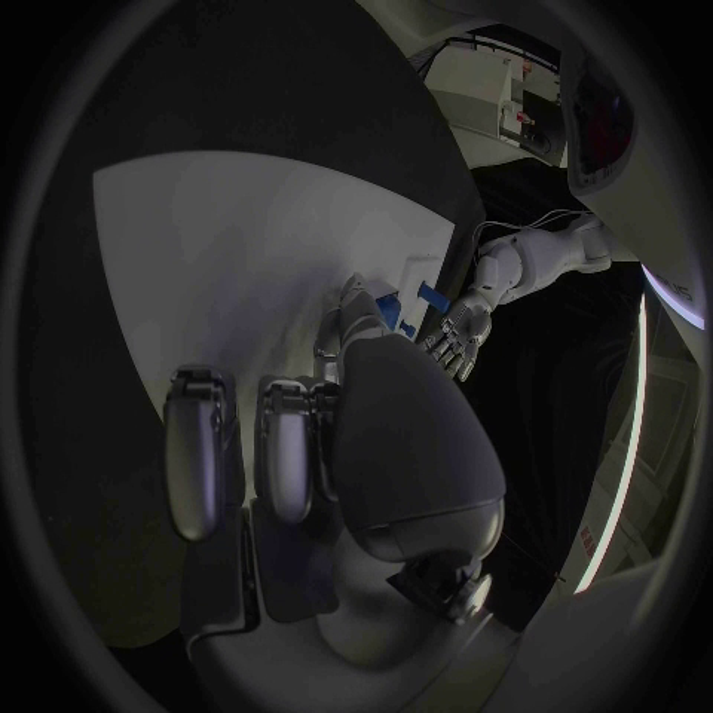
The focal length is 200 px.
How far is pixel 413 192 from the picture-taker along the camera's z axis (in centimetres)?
17.3

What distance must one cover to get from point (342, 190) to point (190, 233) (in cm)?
9.2

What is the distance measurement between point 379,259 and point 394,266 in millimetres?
33

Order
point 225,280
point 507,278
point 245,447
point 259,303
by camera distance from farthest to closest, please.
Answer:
point 507,278, point 245,447, point 259,303, point 225,280

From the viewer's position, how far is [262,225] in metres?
0.088

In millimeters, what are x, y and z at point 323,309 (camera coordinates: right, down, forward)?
(-22, -29, 152)

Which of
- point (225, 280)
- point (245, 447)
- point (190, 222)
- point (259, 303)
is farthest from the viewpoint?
point (245, 447)

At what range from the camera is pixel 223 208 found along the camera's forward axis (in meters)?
0.070

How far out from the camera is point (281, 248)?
10.3 centimetres

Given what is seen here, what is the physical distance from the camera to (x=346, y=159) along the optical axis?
10.5 centimetres

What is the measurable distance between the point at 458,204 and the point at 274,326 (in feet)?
1.153

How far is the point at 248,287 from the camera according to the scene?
0.098 meters

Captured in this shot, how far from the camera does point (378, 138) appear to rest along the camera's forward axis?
0.113 m

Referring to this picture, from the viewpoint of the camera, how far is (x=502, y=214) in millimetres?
882

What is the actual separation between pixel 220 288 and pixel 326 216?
0.072 m

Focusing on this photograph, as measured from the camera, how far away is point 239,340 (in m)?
0.108

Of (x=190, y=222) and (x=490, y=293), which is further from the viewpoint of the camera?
(x=490, y=293)

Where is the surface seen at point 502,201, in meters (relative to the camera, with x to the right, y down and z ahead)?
(0.910, -0.747, 0.867)

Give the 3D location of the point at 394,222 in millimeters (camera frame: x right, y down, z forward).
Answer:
(41, -102, 172)

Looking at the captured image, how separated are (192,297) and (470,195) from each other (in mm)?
466

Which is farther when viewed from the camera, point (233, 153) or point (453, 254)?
point (453, 254)

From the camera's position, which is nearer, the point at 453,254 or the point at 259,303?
the point at 259,303

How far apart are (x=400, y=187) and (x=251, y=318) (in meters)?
0.154
